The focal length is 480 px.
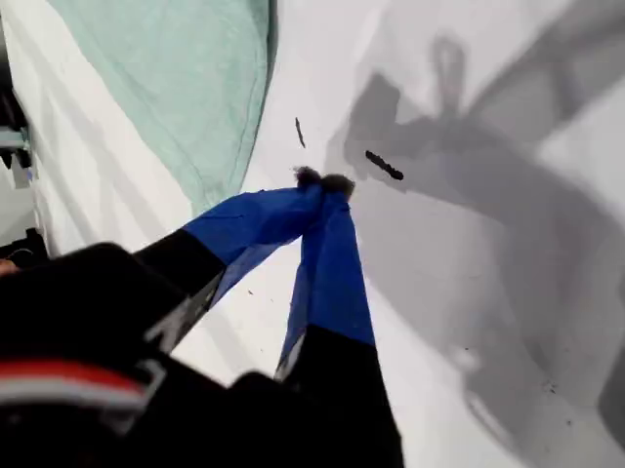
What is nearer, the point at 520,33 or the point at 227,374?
the point at 520,33

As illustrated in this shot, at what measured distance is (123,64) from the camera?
281mm

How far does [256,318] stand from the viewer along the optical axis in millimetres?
269

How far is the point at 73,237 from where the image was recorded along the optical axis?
50.0 centimetres

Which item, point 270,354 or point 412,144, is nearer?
point 412,144

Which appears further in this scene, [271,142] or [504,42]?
[271,142]

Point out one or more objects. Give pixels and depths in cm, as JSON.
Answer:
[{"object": "bare table", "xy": [469, 322], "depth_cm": 16.2}]

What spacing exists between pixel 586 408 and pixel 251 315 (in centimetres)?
17.4

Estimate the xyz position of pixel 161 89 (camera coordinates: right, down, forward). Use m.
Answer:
(-0.079, -0.078, 0.257)

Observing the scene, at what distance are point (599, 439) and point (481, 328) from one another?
4.4 centimetres

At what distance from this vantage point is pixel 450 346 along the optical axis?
17.1 cm

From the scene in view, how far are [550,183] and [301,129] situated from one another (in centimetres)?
9.7

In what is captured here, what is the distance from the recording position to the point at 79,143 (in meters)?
0.389

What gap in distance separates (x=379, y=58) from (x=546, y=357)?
0.347ft

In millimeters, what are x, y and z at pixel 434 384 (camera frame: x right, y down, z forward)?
(47, 58, 183)

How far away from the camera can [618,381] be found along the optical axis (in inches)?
5.19

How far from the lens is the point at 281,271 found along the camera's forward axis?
0.235m

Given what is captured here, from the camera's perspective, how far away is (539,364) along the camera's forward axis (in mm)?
148
